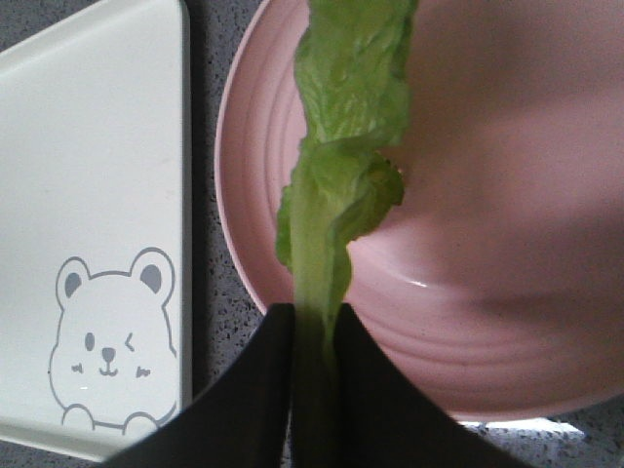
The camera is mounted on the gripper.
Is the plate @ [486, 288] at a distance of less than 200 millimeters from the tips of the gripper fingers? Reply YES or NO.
YES.
